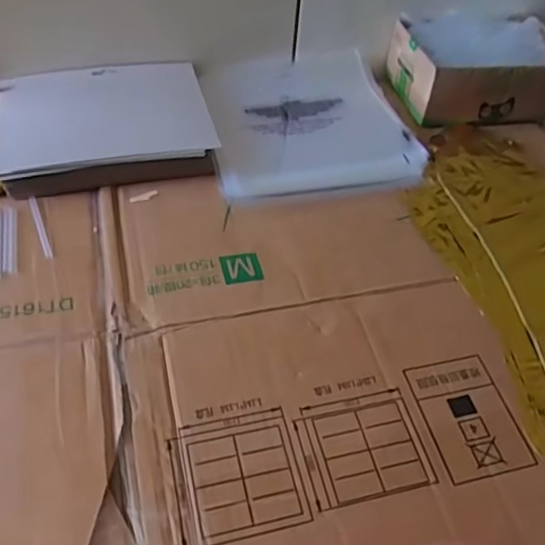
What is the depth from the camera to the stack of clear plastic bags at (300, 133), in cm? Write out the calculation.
Edge pixels: (218, 171), (426, 149)
Physical span across the view ≈ 23.5 cm
Span in pixels = √((426 − 218)² + (171 − 149)²) = 209 px
Focal length ≈ 580 px
Depth = focal length × physical span ÷ span in pixels = 580 × 23.5 ÷ 209 = 65.2 cm
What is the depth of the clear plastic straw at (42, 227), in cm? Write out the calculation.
Edge pixels: (31, 197), (50, 258)
Physical span across the view ≈ 5.7 cm
Span in pixels = √((50 − 31)² + (258 − 197)²) = 64 px
Depth = focal length × physical span ÷ span in pixels = 580 × 5.7 ÷ 64 = 51.7 cm
